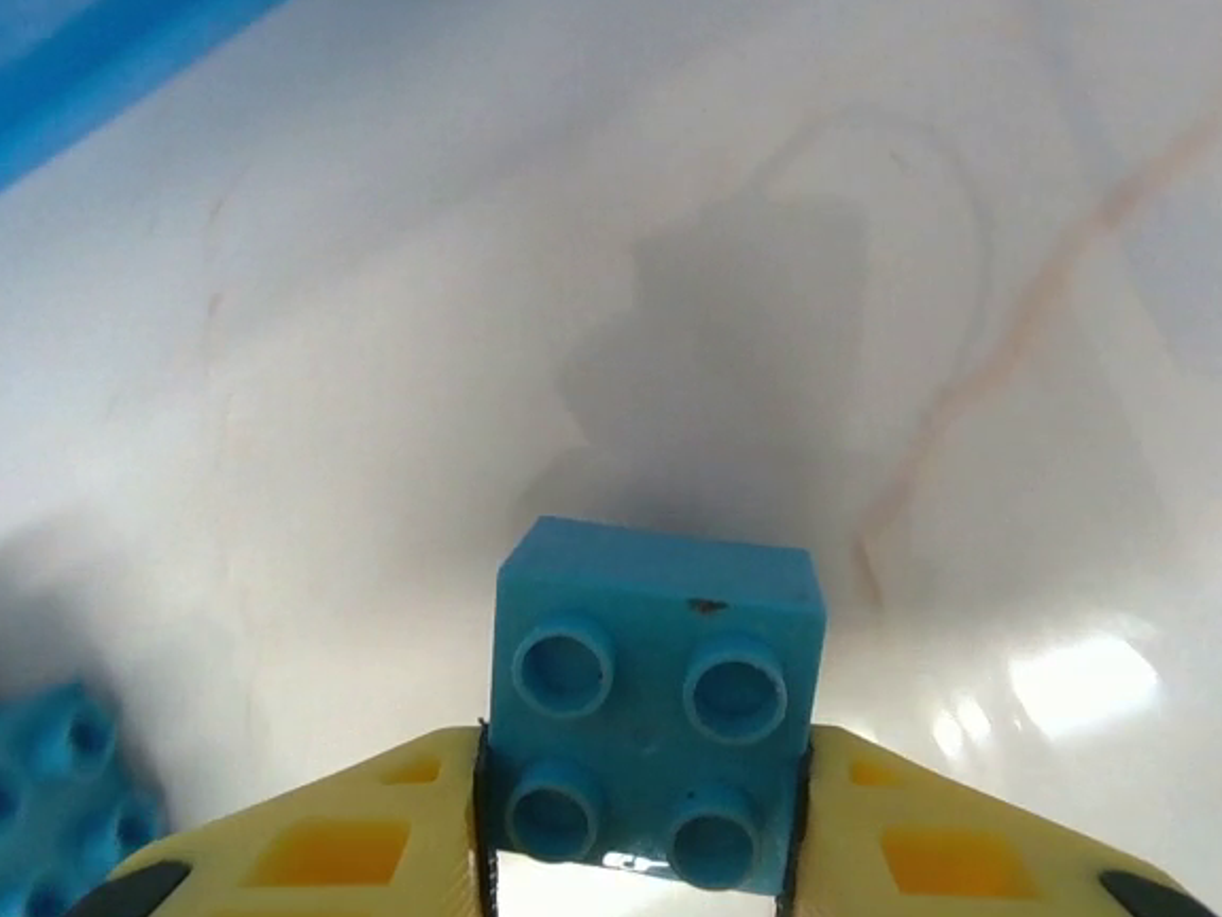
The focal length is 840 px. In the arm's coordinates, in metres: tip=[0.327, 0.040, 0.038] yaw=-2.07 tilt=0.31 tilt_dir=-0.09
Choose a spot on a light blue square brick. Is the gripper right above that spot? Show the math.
Light blue square brick: pixel (654, 695)
Where the gripper would land: (640, 778)
Offset right in the picture: about 0.003 m
Offset up in the picture: about 0.014 m
Picture right, in the arm's axes = (cos(yaw), sin(yaw)) = (cos(-2.07), sin(-2.07)) = (-0.479, -0.878)
Picture up, in the arm's axes = (-sin(yaw), cos(yaw)) = (0.878, -0.479)
Move = offset right * picture right + offset up * picture up = 0.003 * (-0.479, -0.878) + 0.014 * (0.878, -0.479) = (0.011, -0.009) m
New position = tip + move = (0.327, 0.040) + (0.011, -0.009) = (0.338, 0.031) m
Length of the move = sqrt(0.011^2 + (-0.009)^2) = 0.014 m
Lined up (within 0.02 m)? 0.014 < 0.02, so yes
